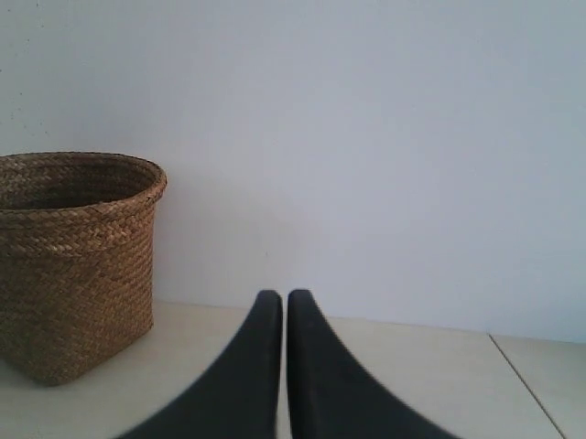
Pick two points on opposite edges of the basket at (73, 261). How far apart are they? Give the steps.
Real size ≈ 30.9 cm
Edge pixels: (83, 153), (83, 372)
Apparent size = 372 − 153 = 219 px
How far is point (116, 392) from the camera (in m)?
0.548
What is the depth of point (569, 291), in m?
0.718
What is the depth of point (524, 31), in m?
0.579
